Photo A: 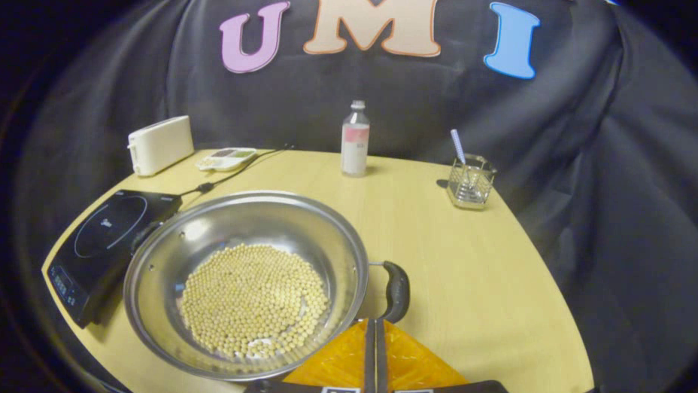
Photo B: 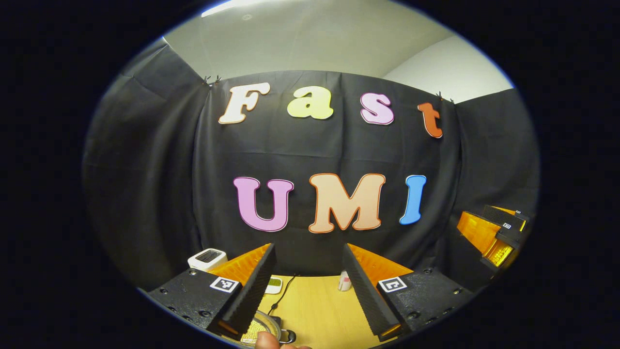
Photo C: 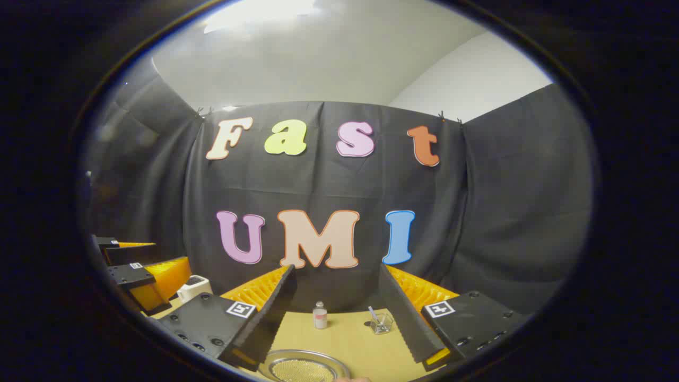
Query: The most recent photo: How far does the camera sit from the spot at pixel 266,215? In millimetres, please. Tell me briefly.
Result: Roughly 745 millimeters.
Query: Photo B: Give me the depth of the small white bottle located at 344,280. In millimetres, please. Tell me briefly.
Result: Looks like 526 millimeters.
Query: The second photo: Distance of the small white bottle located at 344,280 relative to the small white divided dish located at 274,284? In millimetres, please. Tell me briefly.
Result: Estimated: 329 millimeters.
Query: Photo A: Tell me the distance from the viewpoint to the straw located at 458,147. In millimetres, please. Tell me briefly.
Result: 492 millimeters or so.
